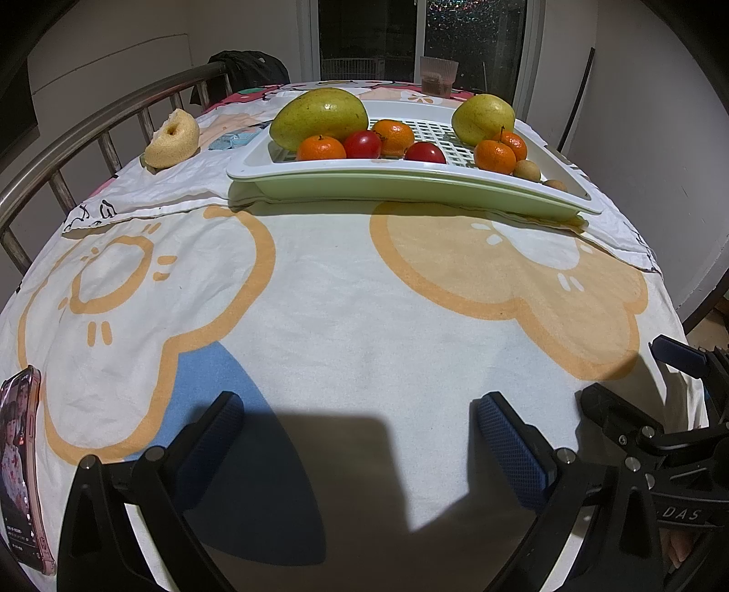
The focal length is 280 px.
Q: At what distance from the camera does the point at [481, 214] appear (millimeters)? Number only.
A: 189
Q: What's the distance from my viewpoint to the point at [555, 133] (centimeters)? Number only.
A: 136.1
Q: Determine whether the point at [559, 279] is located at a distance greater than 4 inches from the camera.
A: Yes
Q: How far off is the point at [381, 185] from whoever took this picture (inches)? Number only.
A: 6.9
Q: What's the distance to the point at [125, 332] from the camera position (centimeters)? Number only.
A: 12.6
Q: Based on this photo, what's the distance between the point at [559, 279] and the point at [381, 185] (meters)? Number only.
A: 0.139
